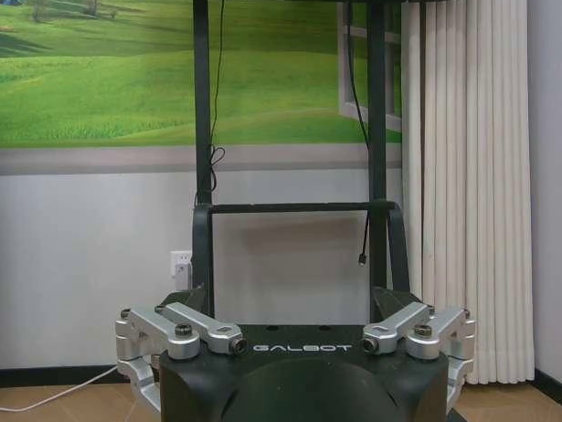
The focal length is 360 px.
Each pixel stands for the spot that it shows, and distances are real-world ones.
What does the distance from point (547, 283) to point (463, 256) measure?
259 mm

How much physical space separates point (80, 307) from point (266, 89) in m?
0.936

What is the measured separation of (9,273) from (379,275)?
1.179m

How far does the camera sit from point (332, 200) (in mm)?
1179

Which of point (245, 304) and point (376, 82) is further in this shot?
point (245, 304)

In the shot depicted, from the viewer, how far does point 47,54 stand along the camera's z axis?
1.104m

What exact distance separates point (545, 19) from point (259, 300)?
3.972 ft

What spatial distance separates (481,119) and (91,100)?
1.207 m

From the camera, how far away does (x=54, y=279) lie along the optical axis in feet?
3.731

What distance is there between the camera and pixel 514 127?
1081mm

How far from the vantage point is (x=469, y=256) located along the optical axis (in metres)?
1.091

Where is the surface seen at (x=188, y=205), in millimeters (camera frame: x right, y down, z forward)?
(-302, -20, 1159)

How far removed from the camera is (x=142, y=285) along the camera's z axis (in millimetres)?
1160

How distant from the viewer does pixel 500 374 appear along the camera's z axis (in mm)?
1104

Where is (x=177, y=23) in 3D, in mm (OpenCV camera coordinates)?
(-332, -604, 1133)

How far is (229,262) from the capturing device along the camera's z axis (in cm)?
118.4

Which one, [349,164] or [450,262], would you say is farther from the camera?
[349,164]

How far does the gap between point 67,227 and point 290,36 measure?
95.6 cm

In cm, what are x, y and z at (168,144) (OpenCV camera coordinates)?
(-36.5, -21.5, 114.8)

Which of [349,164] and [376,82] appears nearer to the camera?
[376,82]

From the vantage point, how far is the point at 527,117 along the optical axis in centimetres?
108.4
